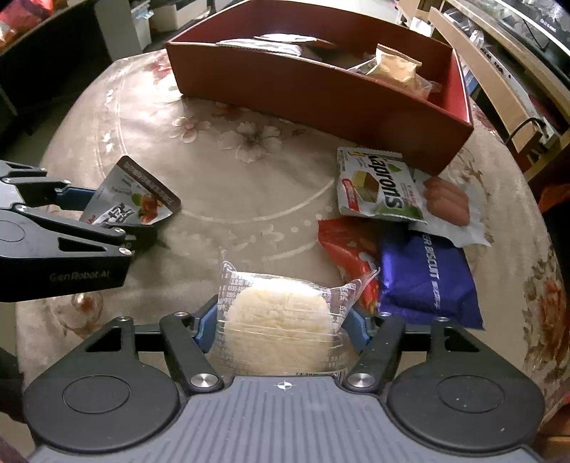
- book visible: Nope.
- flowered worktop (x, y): column 249, row 185
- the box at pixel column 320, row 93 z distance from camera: 7.3 inches.
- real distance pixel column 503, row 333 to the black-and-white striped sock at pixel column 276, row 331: Can't see any black-and-white striped sock.
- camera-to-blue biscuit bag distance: 5.5 inches.
